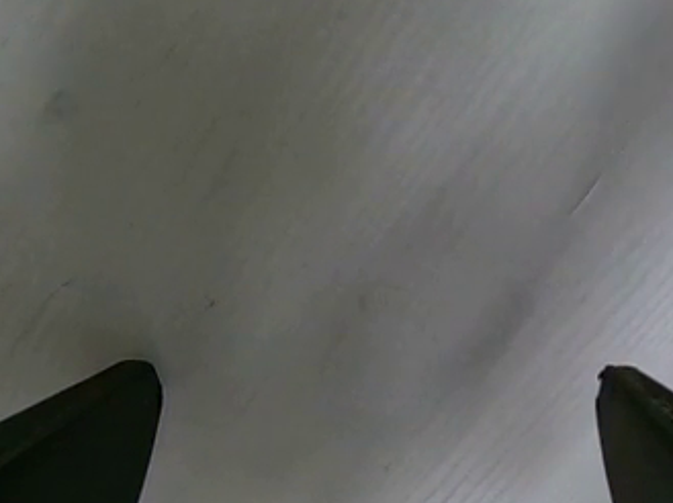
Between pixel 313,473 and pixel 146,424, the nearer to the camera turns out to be pixel 146,424.
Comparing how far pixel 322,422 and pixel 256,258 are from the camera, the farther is pixel 322,422.
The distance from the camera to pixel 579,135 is 15.3 cm.
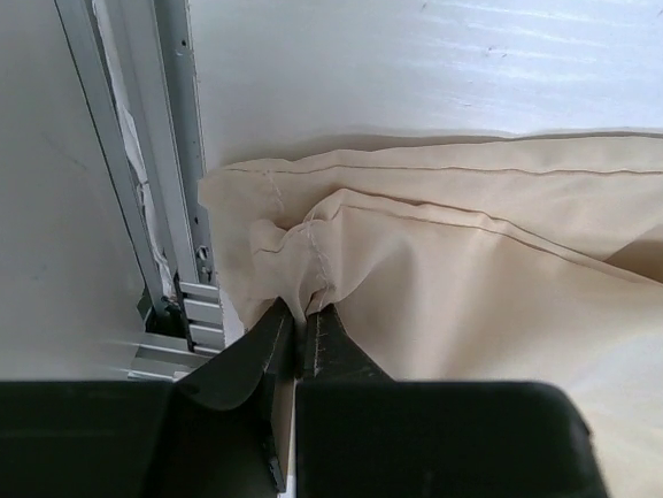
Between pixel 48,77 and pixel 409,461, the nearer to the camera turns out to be pixel 409,461.
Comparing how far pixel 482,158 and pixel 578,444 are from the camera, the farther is pixel 482,158.
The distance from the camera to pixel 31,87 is 15.5 cm.
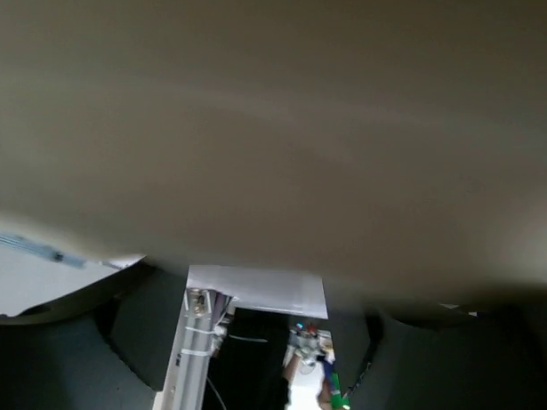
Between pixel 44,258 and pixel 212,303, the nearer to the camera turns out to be pixel 44,258.
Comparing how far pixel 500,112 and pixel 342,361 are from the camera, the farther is pixel 342,361.
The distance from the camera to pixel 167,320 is 11.7 cm.
